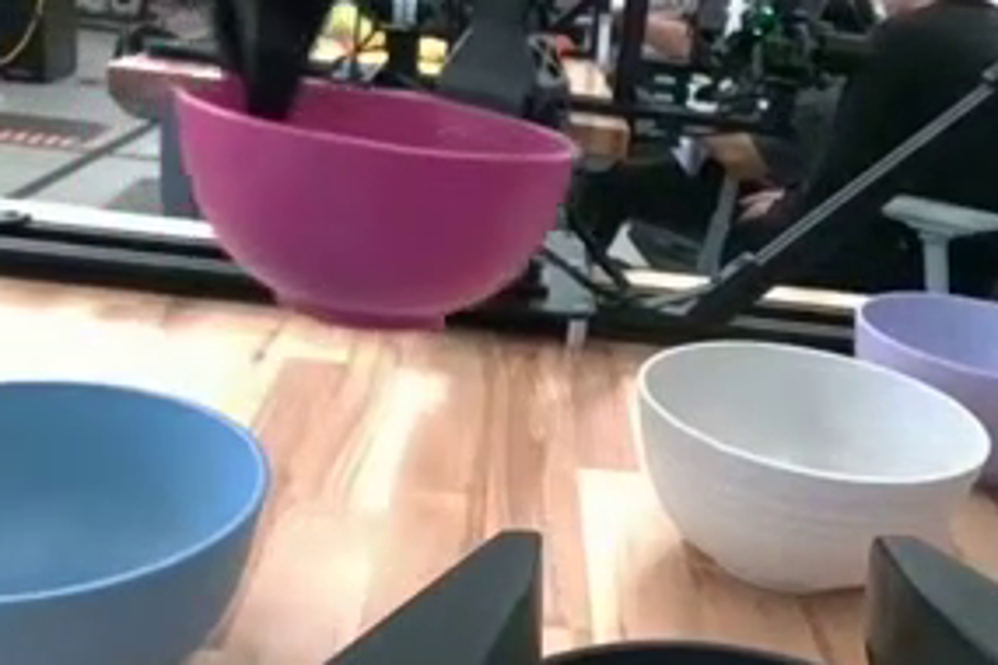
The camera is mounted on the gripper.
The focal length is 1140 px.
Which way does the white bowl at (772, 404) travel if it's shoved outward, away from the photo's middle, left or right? right
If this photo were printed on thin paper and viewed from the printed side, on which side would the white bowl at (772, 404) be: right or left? right
